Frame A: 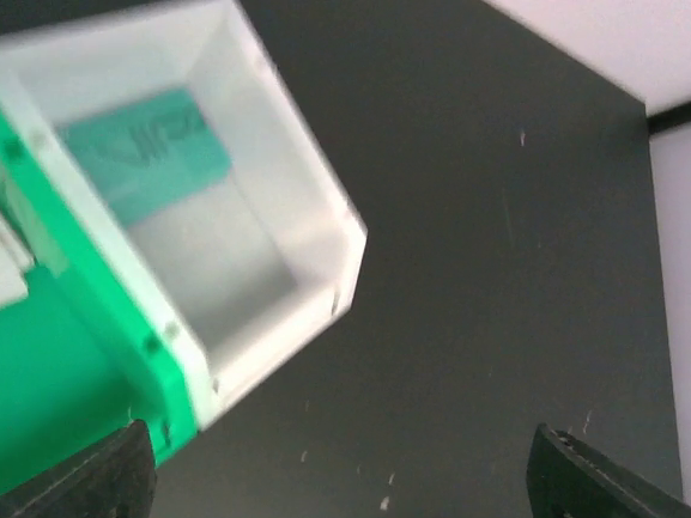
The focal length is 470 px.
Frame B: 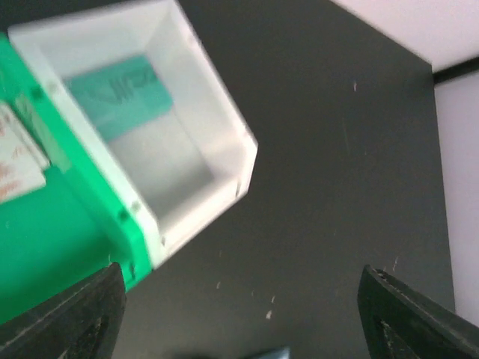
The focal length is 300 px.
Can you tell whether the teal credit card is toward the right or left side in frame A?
Left
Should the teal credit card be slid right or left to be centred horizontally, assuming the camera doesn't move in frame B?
Right
